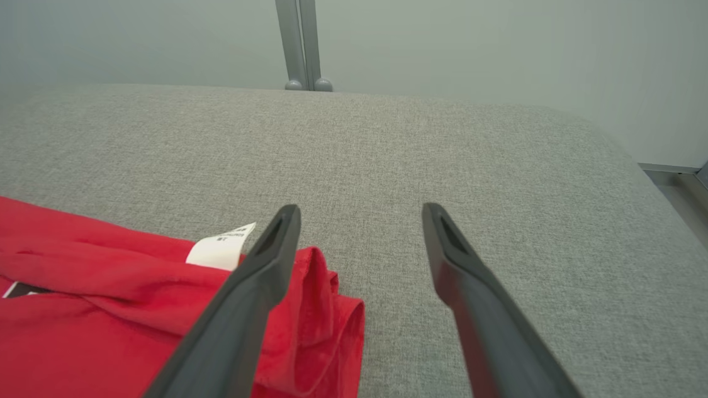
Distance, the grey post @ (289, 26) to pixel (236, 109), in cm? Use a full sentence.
The Euclidean distance from the grey post @ (289, 26) to pixel (236, 109) measures 32.5 cm.
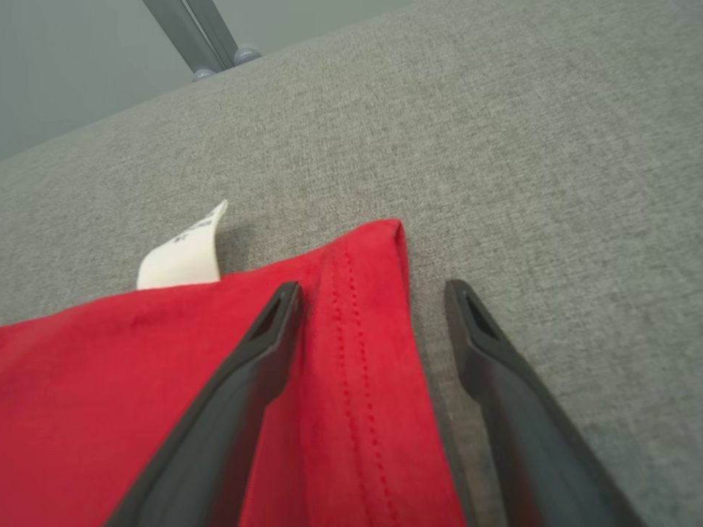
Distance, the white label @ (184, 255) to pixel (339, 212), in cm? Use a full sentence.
The Euclidean distance from the white label @ (184, 255) to pixel (339, 212) measures 5.3 cm.
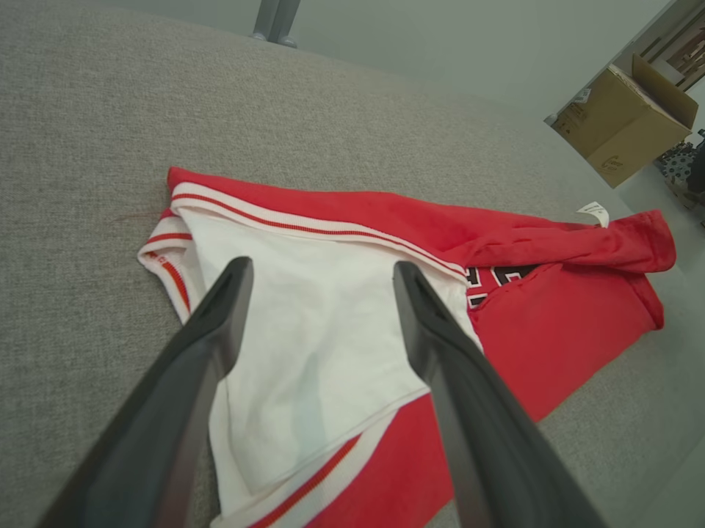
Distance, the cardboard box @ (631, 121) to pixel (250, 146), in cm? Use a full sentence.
The Euclidean distance from the cardboard box @ (631, 121) to pixel (250, 146) measures 115.3 cm.
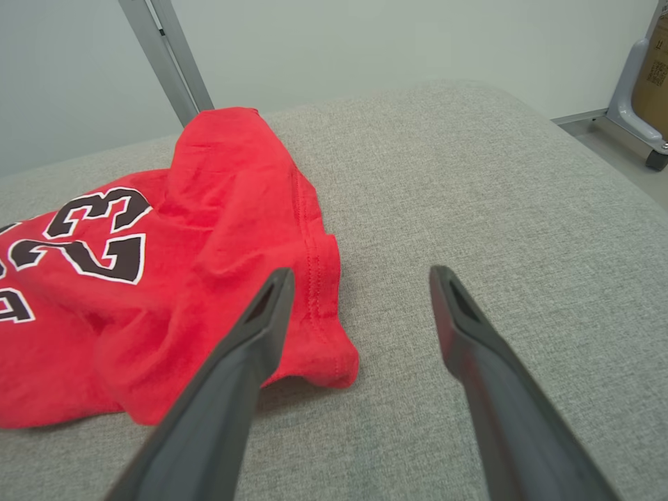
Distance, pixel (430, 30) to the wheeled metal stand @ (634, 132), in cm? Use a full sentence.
The Euclidean distance from pixel (430, 30) to the wheeled metal stand @ (634, 132) measures 65.9 cm.
